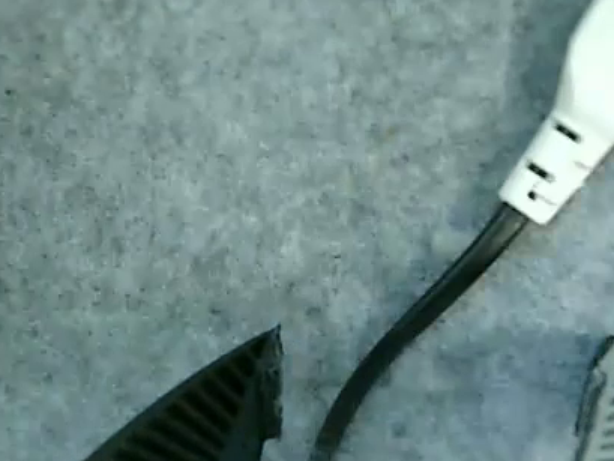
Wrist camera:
what is distance of the spot at (60, 352) to the camera
Roughly is fine. Spell it out.
One hundred sixty-four millimetres
Please tell me the depth of the spot at (51, 403) as seen from the camera. Roughly is fine. Spell it out.
One hundred sixty-seven millimetres
How much distance lies between the spot at (521, 156) and the spot at (51, 403), point to point? Roughly is fine. Spell it out.
One hundred twenty-four millimetres
Guess how far the spot at (445, 280) is from the lens. Roughly is fine. Spell it out.
One hundred twenty-nine millimetres
What's the range from the camera to the spot at (272, 6)? Roughly is fine. Spell it out.
One hundred forty-one millimetres
I'd like the distance from the camera to the spot at (587, 280). Roughly is fine. Spell it out.
One hundred twenty-five millimetres
From the spot at (587, 280), how far is the spot at (580, 27)? Roughly is fine. Spell it out.
Forty-five millimetres
Tell me the distance between the camera and the spot at (521, 156). Roughly is fine. Spell it out.
One hundred twenty-four millimetres
